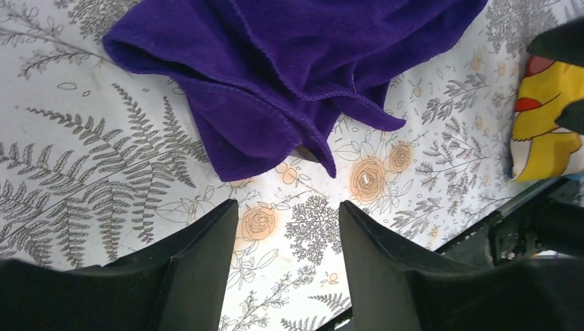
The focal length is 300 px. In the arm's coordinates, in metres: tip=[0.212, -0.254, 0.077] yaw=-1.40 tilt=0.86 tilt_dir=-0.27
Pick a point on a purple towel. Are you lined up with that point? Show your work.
Purple towel: at (276, 63)
Where the gripper would land if it went straight down: (245, 184)
Error right in the picture ≈ 0.006 m
Error up in the picture ≈ 0.077 m
Picture right, in the arm's axes = (cos(yaw), sin(yaw)) = (cos(-1.40), sin(-1.40)) = (0.170, -0.985)
Picture up, in the arm's axes = (-sin(yaw), cos(yaw)) = (0.985, 0.170)
Move = error right * picture right + error up * picture up = 0.006 * (0.170, -0.985) + 0.077 * (0.985, 0.170) = (0.077, 0.007) m
Goal = tip + move = (0.212, -0.254) + (0.077, 0.007) = (0.289, -0.247) m
Distance to move = sqrt(0.077^2 + 0.007^2) = 0.077 m
Lined up (within 0.02 m)? 0.077 >= 0.02, so no
